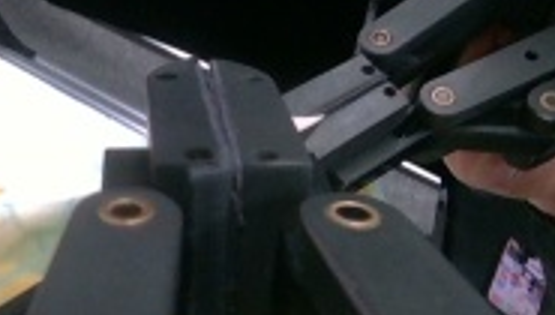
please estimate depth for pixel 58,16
165 cm.
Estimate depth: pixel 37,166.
52 cm.
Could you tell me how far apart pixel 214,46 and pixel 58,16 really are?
49 cm.
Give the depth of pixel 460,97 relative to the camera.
18 cm.
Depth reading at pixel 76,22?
166 cm.
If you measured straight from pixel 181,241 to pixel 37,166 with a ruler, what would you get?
48 cm.
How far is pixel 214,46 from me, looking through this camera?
145 cm.
